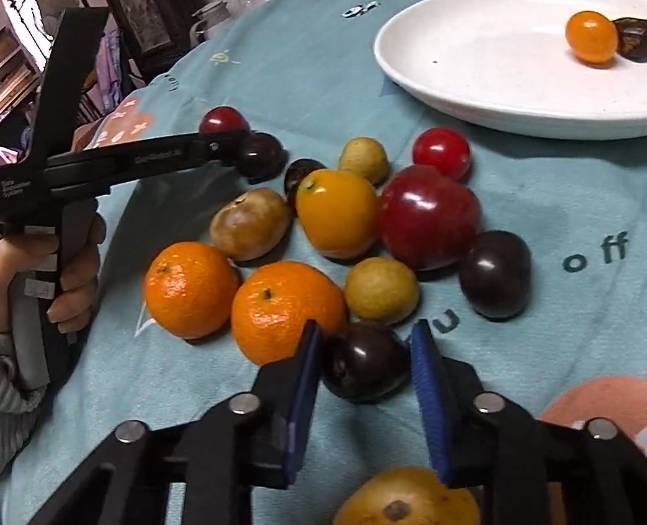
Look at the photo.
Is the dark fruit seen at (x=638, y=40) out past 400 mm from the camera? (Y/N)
N

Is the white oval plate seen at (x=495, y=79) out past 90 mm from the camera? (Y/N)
Y

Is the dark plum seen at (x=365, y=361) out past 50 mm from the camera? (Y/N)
Y

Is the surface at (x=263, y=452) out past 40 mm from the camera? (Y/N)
Y

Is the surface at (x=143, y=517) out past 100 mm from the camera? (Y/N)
N

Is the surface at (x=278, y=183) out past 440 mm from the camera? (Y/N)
N

